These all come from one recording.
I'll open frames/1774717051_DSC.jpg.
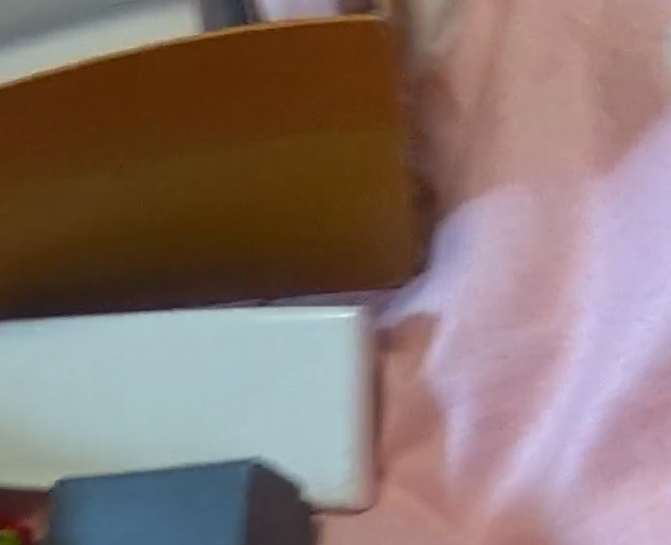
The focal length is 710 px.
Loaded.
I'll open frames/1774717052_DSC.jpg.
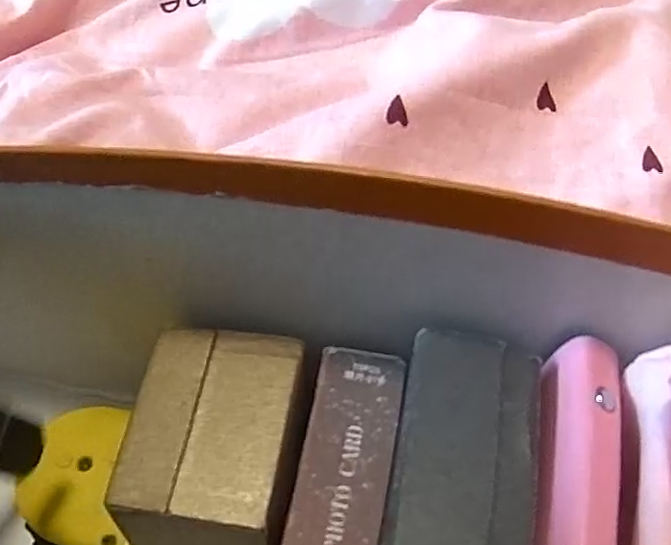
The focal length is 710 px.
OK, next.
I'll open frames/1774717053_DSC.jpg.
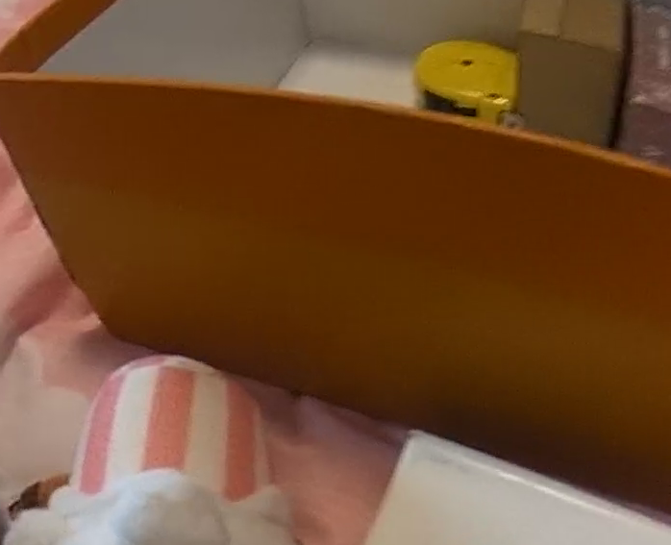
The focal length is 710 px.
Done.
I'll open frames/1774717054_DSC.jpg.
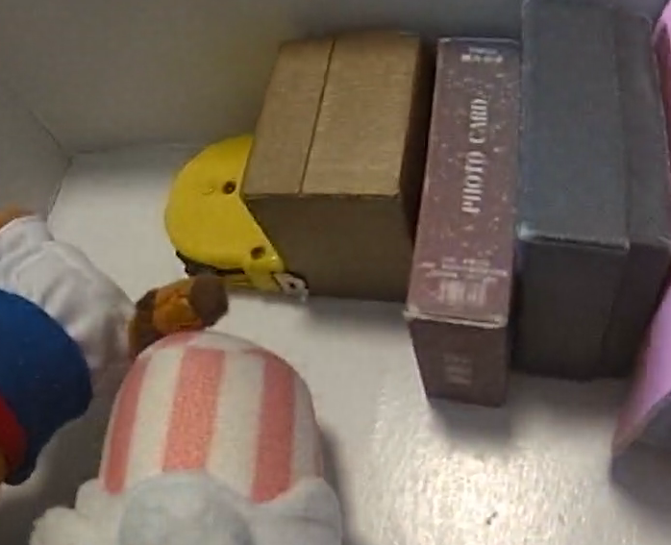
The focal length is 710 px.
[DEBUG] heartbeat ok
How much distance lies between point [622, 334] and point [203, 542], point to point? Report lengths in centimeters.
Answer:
9.8 centimeters
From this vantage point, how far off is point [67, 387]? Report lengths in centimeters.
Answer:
15.3 centimeters
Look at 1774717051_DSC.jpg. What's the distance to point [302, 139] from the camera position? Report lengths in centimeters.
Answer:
17.6 centimeters
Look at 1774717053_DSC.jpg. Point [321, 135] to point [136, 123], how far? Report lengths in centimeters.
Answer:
4.6 centimeters
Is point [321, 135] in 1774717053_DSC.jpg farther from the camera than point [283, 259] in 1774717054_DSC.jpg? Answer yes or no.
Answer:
no
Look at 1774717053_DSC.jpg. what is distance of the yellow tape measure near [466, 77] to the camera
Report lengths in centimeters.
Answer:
29.1 centimeters
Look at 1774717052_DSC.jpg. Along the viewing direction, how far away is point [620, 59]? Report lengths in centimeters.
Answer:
19.3 centimeters
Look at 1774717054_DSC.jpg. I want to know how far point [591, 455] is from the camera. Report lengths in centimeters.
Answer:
16.1 centimeters
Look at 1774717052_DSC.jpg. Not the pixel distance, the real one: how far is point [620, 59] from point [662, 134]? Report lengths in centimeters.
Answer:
2.6 centimeters
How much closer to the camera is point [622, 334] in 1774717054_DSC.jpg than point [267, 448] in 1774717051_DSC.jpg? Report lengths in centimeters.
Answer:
4.0 centimeters
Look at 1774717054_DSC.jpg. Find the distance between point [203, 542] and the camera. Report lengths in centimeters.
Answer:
11.4 centimeters
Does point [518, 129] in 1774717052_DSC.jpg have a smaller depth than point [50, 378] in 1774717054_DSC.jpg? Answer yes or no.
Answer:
no
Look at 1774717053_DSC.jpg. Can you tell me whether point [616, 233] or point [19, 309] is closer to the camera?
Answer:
point [616, 233]
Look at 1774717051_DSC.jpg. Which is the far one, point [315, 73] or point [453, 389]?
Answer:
point [453, 389]
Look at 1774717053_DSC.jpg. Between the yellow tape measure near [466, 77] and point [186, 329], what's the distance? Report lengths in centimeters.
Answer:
16.2 centimeters
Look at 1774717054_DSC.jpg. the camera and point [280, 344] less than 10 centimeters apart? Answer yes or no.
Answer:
no
